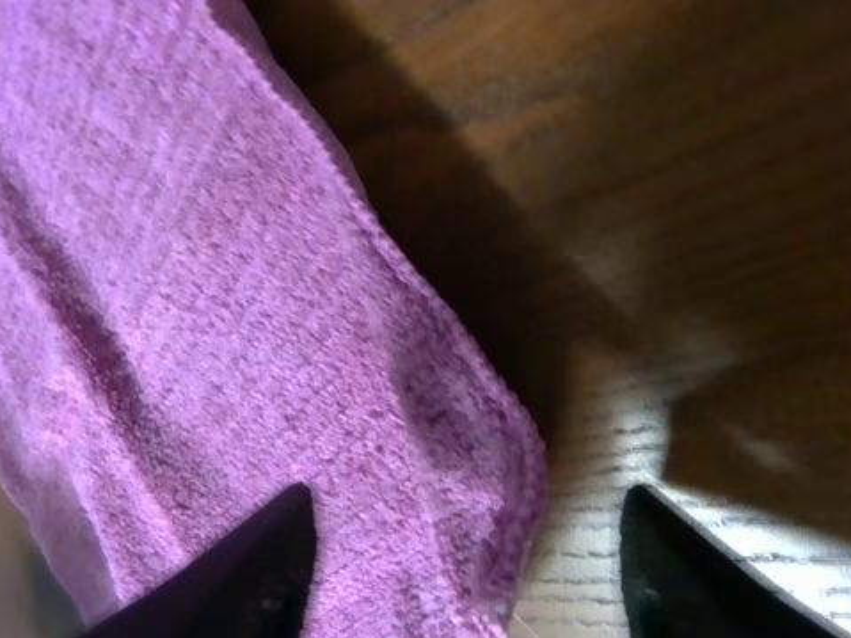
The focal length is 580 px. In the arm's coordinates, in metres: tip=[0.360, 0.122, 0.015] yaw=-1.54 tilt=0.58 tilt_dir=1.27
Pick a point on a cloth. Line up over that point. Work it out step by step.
Cloth: pixel (194, 347)
Spot straight below the gripper: (504, 489)
Offset right in the image ~ -0.105 m
Offset up in the image ~ 0.008 m
Image right, in the arm's axes = (cos(yaw), sin(yaw)) = (cos(-1.54), sin(-1.54)) = (0.031, -1.000)
Image up, in the arm's axes = (-sin(yaw), cos(yaw)) = (1.000, 0.031)
Move = offset right * image right + offset up * image up = -0.105 * (0.031, -1.000) + 0.008 * (1.000, 0.031) = (0.005, 0.105) m
Target = tip + move = (0.360, 0.122) + (0.005, 0.105) = (0.365, 0.227) m
Distance to move = sqrt(0.005**2 + 0.105**2) = 0.105 m
Already lined up (within 0.02 m)? 0.105 >= 0.02, so no
